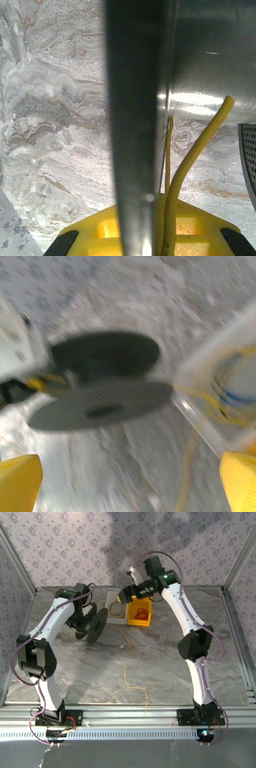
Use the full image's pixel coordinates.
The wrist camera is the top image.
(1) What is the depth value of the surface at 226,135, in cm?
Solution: 21.2 cm.
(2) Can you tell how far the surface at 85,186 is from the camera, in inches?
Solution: 11.8 in.
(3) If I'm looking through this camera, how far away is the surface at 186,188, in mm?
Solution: 249 mm.
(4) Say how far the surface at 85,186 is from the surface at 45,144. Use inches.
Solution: 3.2 in.
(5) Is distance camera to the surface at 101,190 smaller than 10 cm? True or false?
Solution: False.
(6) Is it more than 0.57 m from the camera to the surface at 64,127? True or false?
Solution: False.
